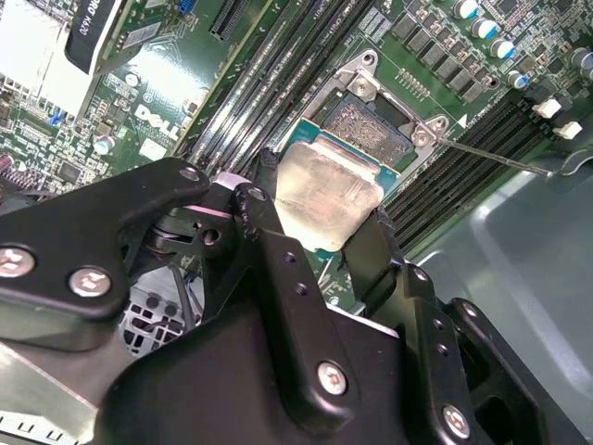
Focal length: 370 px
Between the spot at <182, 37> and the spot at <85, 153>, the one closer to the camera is the spot at <182, 37>.
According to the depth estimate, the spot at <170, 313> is 31.1 cm from the camera.
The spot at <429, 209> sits 23.8 cm from the camera.
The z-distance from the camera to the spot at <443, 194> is 23.1 cm.
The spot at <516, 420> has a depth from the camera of 8.5 cm.
